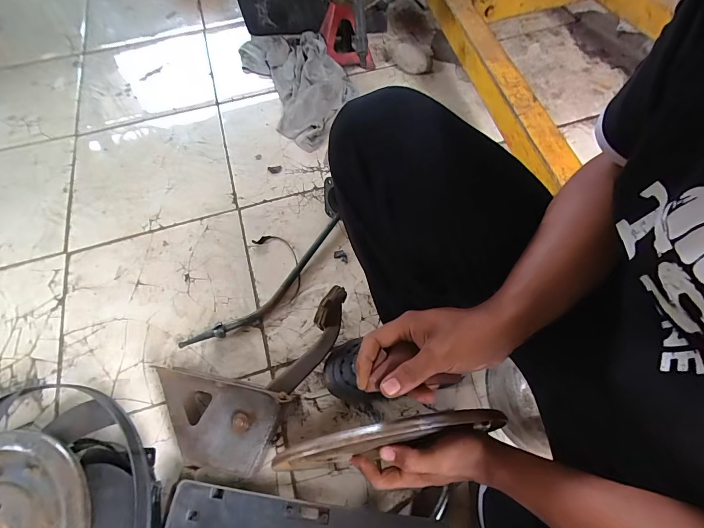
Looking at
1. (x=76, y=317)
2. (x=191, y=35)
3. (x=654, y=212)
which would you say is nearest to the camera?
(x=654, y=212)

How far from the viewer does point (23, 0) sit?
112.9 cm

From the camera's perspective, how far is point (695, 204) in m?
0.223

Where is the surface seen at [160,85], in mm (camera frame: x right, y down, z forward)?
(-582, -544, 1067)

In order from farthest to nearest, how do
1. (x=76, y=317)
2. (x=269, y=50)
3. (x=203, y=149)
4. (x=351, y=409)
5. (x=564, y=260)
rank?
1. (x=269, y=50)
2. (x=203, y=149)
3. (x=76, y=317)
4. (x=351, y=409)
5. (x=564, y=260)

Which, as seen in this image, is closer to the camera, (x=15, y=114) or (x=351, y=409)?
(x=351, y=409)

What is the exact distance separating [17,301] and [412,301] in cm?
80.3

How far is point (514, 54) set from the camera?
974 millimetres

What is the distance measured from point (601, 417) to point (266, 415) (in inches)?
18.51

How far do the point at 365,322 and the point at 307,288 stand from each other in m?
0.147

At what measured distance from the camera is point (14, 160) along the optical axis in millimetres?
872

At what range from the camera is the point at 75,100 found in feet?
3.196

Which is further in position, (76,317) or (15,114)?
(15,114)

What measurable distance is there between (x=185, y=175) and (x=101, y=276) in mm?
304

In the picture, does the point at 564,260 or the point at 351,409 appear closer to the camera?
the point at 564,260

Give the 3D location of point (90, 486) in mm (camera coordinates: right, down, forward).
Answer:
(-373, 318, 502)

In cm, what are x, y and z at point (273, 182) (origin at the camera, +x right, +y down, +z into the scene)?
(-19.9, -20.6, 89.0)

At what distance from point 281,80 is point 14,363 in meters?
0.923

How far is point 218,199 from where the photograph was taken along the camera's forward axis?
0.858 m

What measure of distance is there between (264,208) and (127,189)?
343 mm

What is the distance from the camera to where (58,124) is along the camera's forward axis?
0.936 metres

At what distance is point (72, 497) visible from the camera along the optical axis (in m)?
0.470

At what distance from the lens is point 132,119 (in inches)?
37.77
